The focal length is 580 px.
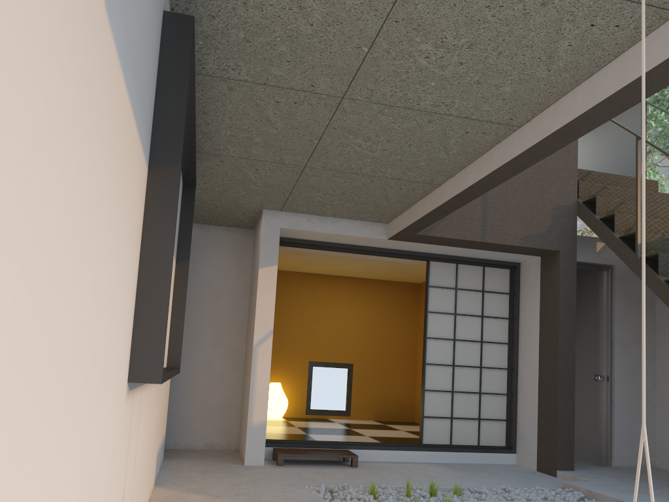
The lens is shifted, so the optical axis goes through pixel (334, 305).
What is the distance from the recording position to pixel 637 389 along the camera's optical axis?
5.73m

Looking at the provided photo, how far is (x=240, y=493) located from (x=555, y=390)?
9.92 ft

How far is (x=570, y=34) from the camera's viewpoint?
88.6 inches

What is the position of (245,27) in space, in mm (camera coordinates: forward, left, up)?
(2330, 358, 1122)

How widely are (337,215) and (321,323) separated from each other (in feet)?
11.1

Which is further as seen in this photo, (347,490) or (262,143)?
(347,490)

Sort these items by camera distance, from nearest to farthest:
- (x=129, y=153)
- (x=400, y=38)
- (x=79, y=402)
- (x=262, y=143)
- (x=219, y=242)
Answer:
(x=79, y=402) → (x=129, y=153) → (x=400, y=38) → (x=262, y=143) → (x=219, y=242)

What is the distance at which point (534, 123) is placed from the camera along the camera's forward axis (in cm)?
297

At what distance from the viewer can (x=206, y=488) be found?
151 inches

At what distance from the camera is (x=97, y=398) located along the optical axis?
1.31 m

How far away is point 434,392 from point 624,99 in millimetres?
3728

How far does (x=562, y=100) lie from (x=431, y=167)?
3.67 feet

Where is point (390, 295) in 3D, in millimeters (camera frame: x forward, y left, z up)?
(8576, -830, 145)

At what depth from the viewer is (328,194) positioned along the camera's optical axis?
4495mm

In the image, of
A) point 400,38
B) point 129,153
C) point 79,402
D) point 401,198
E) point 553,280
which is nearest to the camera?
point 79,402

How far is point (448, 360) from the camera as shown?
580 centimetres

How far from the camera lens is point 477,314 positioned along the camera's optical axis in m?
5.92

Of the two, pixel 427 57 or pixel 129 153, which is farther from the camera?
pixel 427 57

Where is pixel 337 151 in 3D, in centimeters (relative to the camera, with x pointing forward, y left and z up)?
(360, -2, 96)

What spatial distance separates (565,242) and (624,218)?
0.55 metres

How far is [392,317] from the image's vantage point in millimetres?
8549

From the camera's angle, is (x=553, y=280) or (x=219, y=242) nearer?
(x=553, y=280)

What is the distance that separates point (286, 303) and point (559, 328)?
13.2 ft
